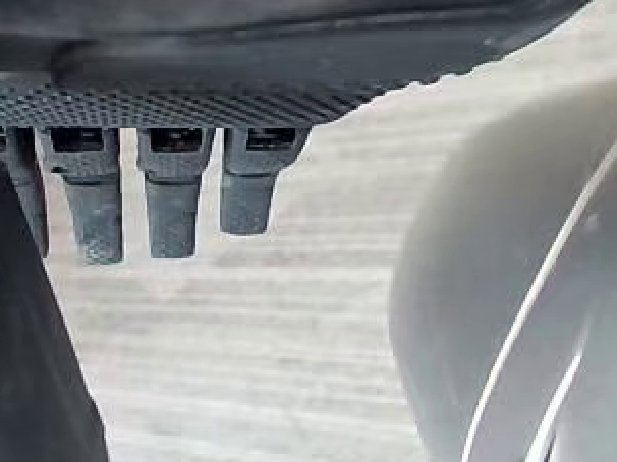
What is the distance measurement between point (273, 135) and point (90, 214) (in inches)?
2.04

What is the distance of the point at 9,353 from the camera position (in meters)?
0.06

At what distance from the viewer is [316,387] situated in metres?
0.70

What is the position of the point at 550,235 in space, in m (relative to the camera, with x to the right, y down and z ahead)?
(0.055, 0.000, 0.160)

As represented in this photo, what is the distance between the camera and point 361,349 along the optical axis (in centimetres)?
68.5

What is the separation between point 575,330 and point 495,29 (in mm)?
137

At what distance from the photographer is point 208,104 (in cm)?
8.4

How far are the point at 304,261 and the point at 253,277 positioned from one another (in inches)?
2.61

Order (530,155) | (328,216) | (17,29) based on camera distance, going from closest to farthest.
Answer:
(17,29) < (530,155) < (328,216)

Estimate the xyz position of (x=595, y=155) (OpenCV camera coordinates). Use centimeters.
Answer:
(6.0, -1.7, 14.8)

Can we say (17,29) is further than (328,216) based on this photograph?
No

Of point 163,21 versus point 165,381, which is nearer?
point 163,21

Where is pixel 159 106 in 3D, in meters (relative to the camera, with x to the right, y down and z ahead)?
(-0.021, -0.017, 0.083)

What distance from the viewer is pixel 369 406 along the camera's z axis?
683mm

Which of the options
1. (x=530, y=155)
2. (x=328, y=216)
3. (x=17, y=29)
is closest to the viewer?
(x=17, y=29)

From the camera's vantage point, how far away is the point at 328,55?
70mm

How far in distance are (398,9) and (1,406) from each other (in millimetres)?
56

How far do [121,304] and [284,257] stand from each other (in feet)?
0.79

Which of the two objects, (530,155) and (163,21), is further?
(530,155)

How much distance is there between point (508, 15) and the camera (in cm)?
7.1

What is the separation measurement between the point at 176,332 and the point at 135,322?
0.06 metres

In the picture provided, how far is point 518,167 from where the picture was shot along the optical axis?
16.9 centimetres

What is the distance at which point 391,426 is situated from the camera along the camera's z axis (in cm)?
67.4
